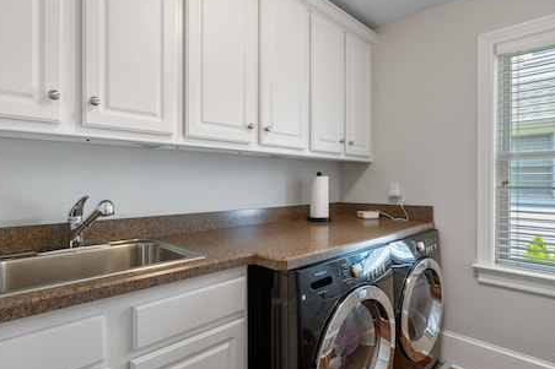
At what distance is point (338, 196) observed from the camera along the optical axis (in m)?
2.73

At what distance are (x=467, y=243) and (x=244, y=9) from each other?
191 centimetres

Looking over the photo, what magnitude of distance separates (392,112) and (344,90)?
440 millimetres

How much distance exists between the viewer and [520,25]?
1835 mm

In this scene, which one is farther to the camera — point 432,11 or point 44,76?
point 432,11

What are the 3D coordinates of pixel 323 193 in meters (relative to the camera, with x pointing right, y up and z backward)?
(0.32, -0.06, -2.19)

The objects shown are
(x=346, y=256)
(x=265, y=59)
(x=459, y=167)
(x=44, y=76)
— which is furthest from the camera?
(x=459, y=167)

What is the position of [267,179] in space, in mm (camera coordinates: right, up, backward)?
(-67, 33, -2197)

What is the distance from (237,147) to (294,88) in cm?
54

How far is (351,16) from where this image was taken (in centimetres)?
229

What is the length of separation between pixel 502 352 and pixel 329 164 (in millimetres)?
1678

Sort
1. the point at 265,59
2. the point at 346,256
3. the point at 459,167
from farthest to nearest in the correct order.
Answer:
the point at 459,167 > the point at 265,59 > the point at 346,256

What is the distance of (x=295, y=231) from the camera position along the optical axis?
5.89ft

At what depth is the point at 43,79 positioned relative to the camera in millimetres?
1071

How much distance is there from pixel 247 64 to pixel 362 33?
3.85 ft

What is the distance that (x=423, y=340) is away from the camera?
72.7 inches

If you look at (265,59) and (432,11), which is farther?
(432,11)

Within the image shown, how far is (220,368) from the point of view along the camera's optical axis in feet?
3.70

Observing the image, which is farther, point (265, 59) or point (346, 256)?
point (265, 59)

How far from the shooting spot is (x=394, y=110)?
7.79 ft

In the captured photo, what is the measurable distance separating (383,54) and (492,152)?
42.2 inches

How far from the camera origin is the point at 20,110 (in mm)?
1030

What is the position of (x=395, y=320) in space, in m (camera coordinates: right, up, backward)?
(0.61, -0.70, -1.64)
